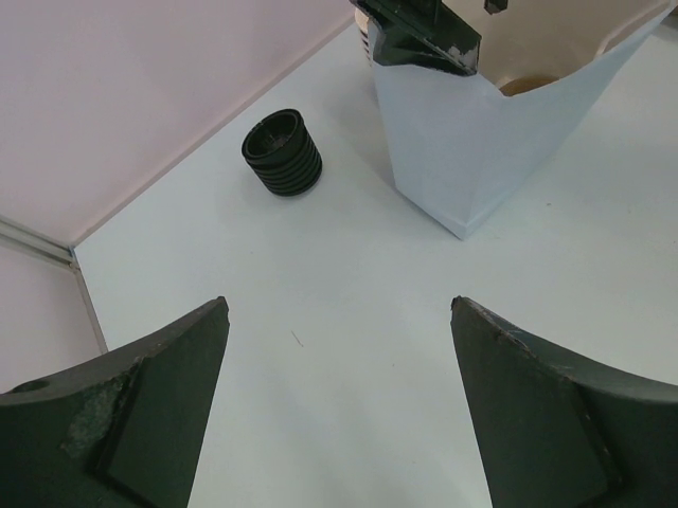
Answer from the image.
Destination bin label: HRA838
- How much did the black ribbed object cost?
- I can't tell its price from the photo.
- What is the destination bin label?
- The destination bin label is HRA838.
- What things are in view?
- Black ribbed cylinder, white container with tan interior, black part at the top, gripper fingers, white surface.
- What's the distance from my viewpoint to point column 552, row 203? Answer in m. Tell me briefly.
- Looks like 0.473 meters.
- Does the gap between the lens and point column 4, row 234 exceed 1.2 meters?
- No
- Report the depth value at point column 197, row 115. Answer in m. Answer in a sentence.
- It's 0.680 meters away.
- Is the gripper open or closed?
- The gripper is open.
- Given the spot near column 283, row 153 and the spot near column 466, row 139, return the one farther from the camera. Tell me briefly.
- the spot near column 283, row 153
